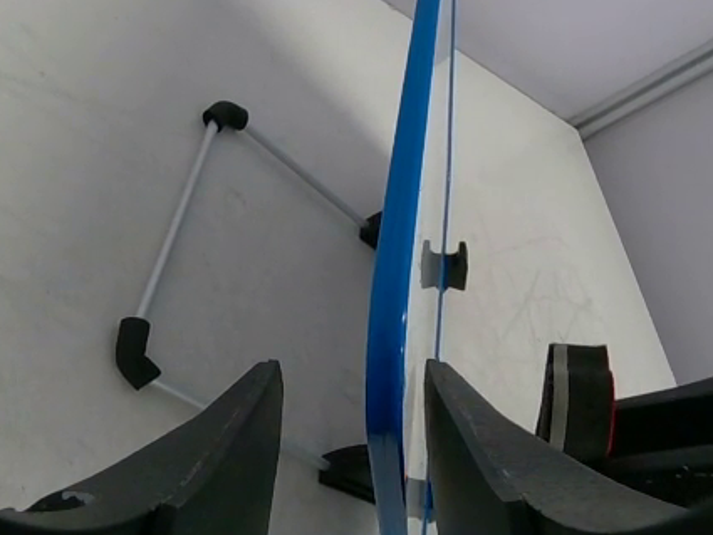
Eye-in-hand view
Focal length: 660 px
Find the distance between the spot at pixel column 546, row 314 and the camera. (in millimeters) Its depth is about 541 millimeters.
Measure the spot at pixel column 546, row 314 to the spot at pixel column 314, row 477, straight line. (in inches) Somewhere around 12.6 inches.
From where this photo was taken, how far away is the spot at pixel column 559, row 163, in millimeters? The camera is 743 millimeters from the spot at pixel column 559, row 163.
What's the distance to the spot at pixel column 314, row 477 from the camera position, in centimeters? I'd estimate 27.9 centimeters.
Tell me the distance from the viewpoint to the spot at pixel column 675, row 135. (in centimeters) It's 83.0 centimeters away.
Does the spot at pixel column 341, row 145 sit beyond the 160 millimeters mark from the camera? Yes
